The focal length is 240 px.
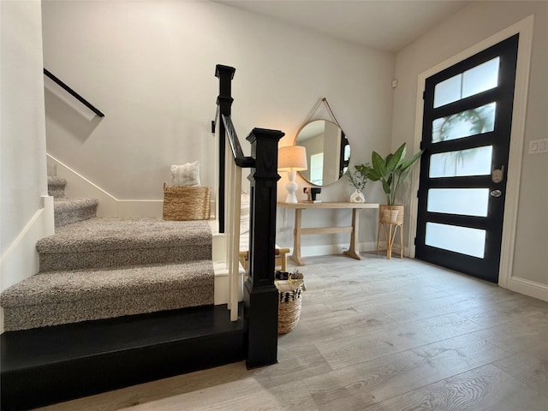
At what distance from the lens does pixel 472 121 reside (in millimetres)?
2490

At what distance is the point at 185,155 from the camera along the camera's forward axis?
2.50 metres

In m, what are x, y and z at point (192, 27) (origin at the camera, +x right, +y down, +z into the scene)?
(-0.86, -1.87, 2.47)

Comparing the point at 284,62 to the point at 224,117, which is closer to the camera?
the point at 224,117

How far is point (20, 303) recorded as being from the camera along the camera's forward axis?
3.49ft

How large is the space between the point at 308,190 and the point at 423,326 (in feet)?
5.87

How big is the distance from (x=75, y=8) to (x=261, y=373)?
3.29 metres

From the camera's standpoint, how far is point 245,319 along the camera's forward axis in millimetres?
1178

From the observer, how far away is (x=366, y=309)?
5.63ft

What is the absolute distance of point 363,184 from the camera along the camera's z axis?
3285mm

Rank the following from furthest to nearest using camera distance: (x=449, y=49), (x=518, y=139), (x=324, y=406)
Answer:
(x=449, y=49)
(x=518, y=139)
(x=324, y=406)

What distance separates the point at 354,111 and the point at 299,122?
2.86ft

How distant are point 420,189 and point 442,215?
44 cm

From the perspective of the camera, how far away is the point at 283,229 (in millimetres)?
2990

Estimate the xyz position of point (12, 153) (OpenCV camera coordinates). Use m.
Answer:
(-1.27, -0.25, 1.14)

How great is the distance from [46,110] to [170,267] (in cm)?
202

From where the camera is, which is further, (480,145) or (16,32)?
(480,145)

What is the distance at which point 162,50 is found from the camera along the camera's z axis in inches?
94.0

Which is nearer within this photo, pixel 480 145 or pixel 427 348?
pixel 427 348

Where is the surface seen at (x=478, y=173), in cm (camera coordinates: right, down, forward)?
(212, -33, 244)

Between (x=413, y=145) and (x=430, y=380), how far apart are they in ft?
9.35

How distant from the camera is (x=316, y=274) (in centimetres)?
243

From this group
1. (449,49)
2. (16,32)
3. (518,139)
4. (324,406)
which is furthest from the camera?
(449,49)
